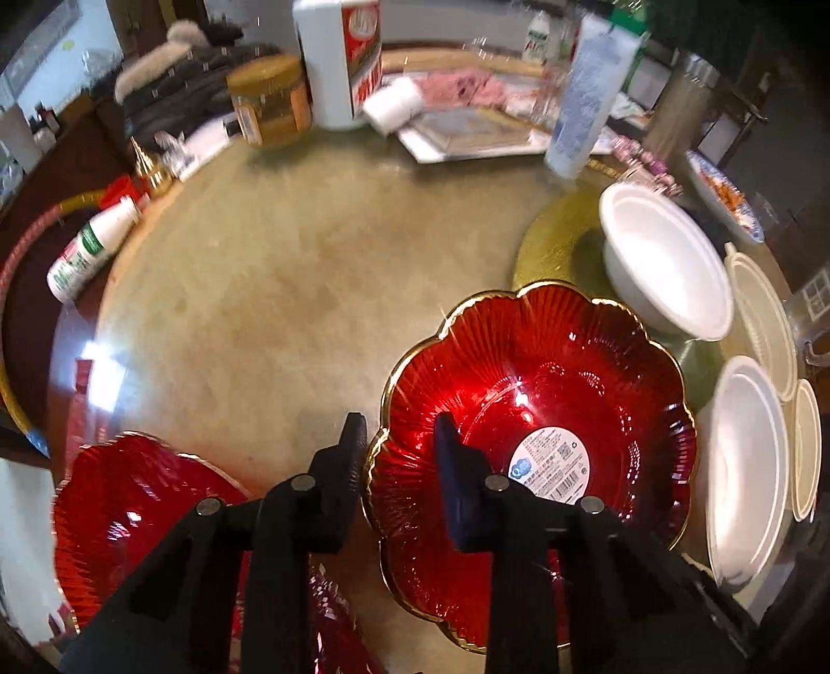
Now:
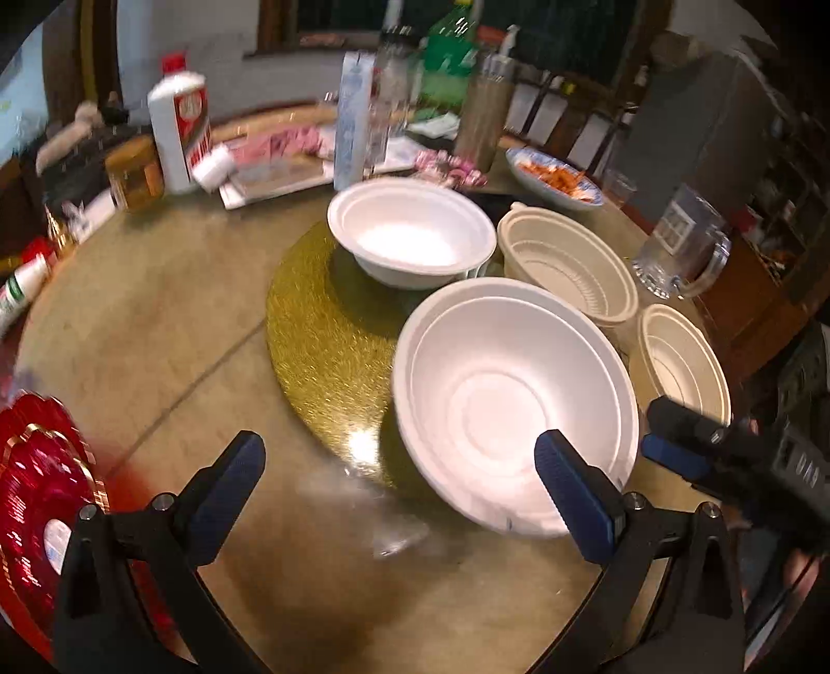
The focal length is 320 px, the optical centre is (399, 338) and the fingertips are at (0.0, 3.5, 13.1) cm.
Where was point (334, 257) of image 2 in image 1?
[574, 255]
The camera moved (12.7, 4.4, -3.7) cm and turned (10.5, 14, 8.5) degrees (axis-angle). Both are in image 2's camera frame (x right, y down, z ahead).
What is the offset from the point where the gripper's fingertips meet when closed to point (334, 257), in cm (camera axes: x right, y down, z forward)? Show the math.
Same point in image 1: (574, 255)
Lens distortion: too large to triangulate
Estimated depth ≈ 28.0 cm
Right of the camera ≈ -5.9 cm
Down from the camera ≈ -7.4 cm
Offset = (right, down, depth) - fingertips = (-5.9, -7.4, 28.0) - (0.0, 3.5, 13.1) = (-5.9, -10.9, 14.9) cm
Between the fingers? no
